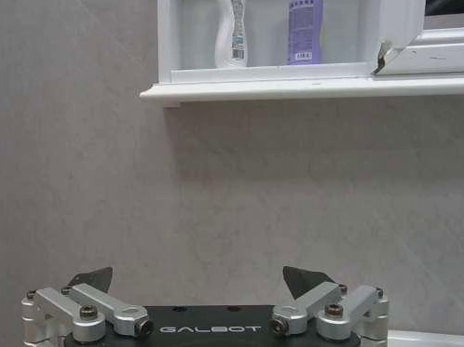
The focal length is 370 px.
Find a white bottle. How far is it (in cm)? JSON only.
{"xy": [231, 18], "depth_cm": 48.8}
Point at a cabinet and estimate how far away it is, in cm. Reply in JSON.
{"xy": [271, 87], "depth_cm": 44.8}
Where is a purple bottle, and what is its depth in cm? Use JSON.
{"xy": [306, 20], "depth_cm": 47.1}
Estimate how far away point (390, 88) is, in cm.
42.4
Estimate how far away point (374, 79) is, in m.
0.430
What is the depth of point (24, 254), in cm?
68.5
